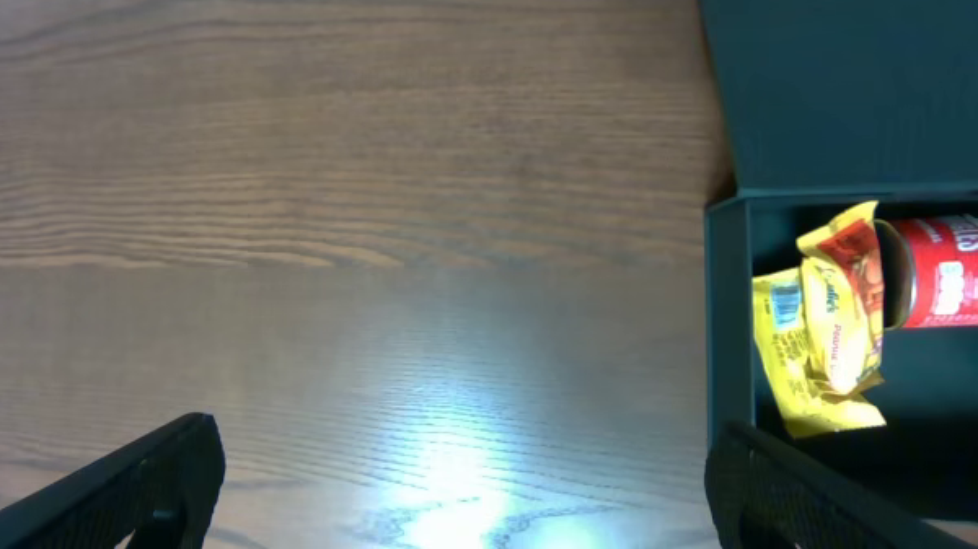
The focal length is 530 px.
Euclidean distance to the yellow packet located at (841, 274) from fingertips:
12.0 in.
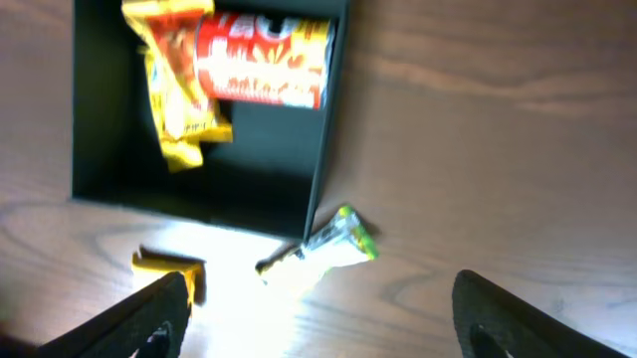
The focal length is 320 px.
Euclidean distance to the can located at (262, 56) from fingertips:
7.5 in.
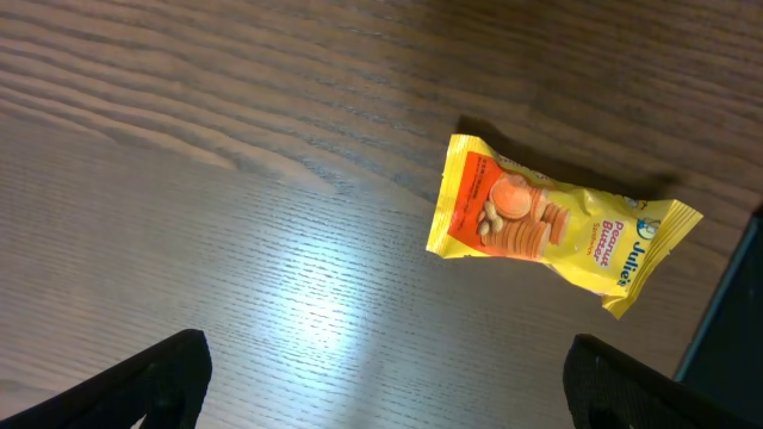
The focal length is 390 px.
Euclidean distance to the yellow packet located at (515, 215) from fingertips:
4.6 in.
